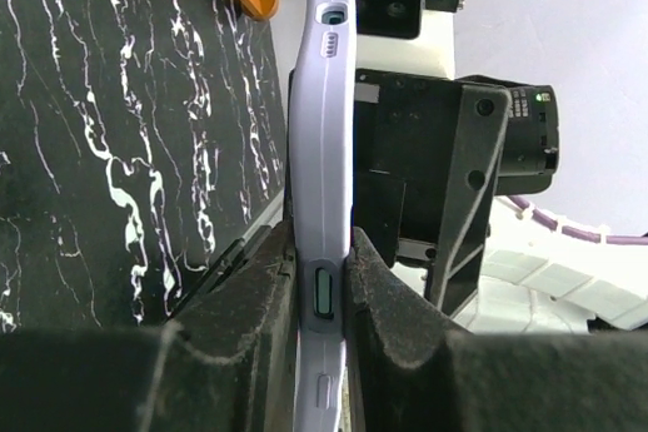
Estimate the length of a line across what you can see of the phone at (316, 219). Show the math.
Actual span ≈ 1.2 cm
Edges: (292, 219), (350, 220)
Apparent span = √((350 − 292)² + (220 − 219)²) = 58 px
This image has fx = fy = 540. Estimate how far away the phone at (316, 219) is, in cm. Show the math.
Depth = focal length × actual span ÷ apparent span = 540 × 1.2 ÷ 58 = 11.2 cm
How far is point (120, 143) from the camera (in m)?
0.371
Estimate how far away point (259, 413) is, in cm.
6.1
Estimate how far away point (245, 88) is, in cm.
60.0
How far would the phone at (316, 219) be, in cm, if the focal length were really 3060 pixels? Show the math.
Depth = focal length × actual span ÷ apparent span = 3060 × 1.2 ÷ 58 = 63.3 cm
